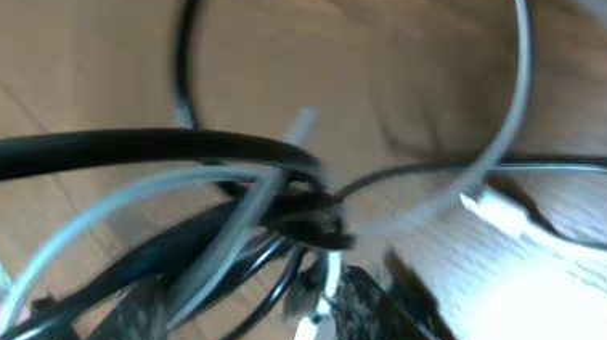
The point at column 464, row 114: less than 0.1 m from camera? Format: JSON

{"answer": false}

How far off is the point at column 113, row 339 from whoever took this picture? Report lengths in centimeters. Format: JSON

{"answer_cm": 7.2}

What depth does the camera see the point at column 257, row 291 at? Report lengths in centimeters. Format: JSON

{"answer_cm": 32.8}

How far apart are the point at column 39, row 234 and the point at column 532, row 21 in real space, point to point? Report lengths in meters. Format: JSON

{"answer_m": 0.563}

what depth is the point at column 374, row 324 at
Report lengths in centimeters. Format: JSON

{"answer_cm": 7.7}

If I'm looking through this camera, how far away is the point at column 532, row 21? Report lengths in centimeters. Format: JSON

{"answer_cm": 20.2}

